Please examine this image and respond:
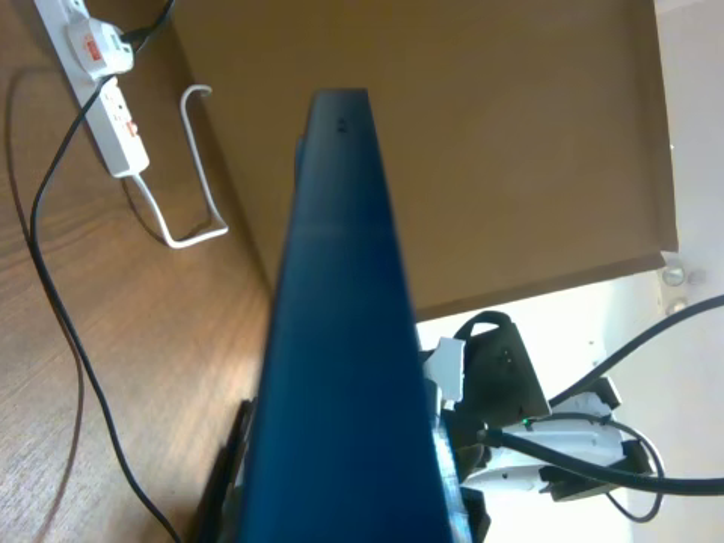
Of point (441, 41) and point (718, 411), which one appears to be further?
point (718, 411)

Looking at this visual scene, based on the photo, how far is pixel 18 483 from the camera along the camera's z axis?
12.05 inches

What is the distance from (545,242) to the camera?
98.5cm

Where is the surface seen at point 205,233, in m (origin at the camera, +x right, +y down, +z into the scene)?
(-0.239, -0.059, 0.740)

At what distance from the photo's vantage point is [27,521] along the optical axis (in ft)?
1.002

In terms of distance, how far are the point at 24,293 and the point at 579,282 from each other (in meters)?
0.955

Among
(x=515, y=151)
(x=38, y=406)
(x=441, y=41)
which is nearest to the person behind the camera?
(x=38, y=406)

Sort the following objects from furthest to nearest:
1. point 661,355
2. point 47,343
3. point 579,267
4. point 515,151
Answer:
1. point 661,355
2. point 579,267
3. point 515,151
4. point 47,343

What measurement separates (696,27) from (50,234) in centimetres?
310.5

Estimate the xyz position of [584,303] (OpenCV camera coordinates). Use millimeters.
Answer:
(1340, 196, 2997)

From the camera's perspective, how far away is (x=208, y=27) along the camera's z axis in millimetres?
871

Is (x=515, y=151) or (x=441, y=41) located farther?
(x=515, y=151)

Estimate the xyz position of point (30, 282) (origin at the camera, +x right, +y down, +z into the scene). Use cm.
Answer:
(-25.3, 0.9, 36.2)

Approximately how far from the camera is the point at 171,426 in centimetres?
50.0

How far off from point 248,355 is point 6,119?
1.563 ft

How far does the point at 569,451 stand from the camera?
41.4cm

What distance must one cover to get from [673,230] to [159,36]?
1.003 metres

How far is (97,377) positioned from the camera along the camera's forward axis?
1.338ft

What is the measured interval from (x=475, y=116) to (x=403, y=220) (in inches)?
9.24

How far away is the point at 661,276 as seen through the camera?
2.943 metres

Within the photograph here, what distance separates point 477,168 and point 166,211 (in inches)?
22.87

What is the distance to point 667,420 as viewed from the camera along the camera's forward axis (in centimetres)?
320.8

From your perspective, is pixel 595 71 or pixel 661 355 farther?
pixel 661 355
